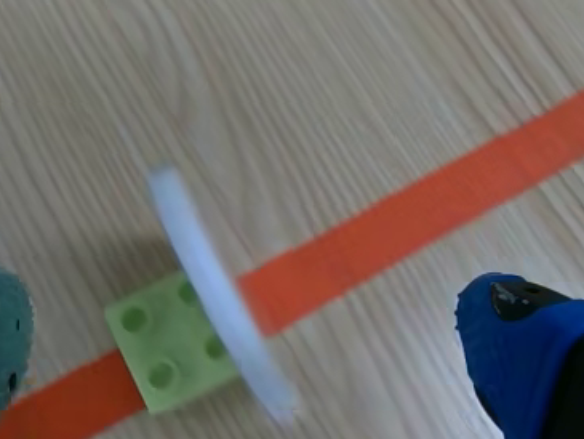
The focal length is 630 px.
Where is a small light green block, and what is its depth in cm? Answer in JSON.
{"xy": [176, 358], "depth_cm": 18.3}
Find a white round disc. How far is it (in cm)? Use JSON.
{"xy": [176, 201], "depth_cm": 19.9}
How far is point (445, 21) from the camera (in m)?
0.22
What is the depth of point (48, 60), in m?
0.21
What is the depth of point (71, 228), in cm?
19.9
